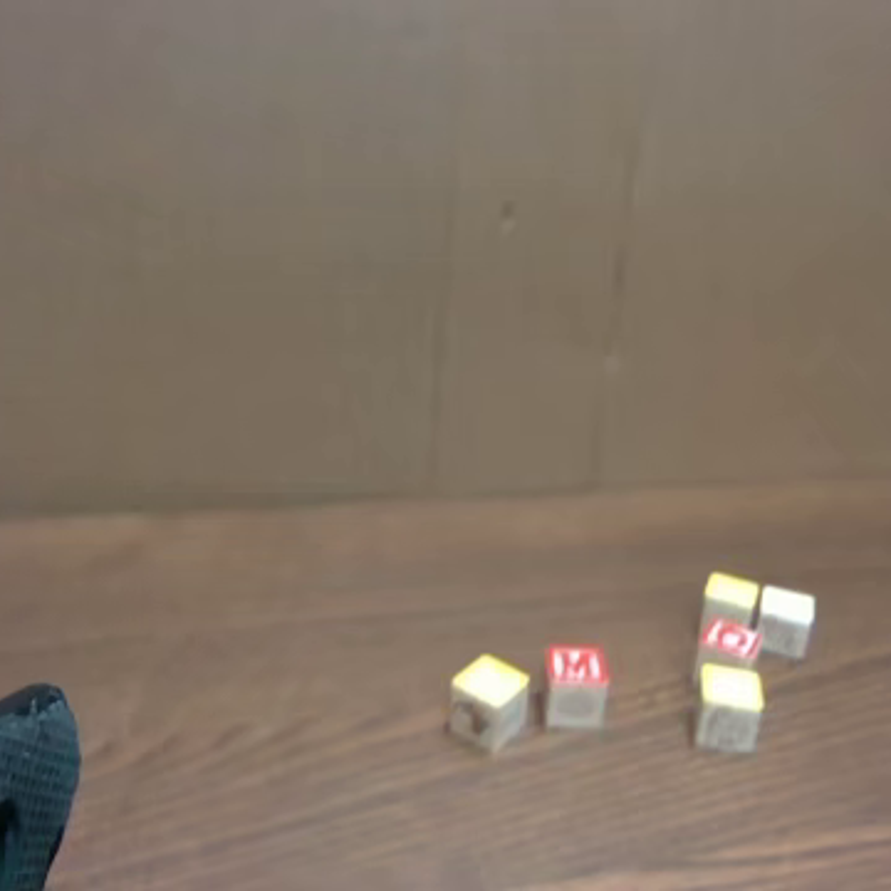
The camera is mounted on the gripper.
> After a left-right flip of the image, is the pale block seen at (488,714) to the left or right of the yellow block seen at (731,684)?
right
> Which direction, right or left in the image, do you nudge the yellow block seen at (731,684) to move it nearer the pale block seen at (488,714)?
left
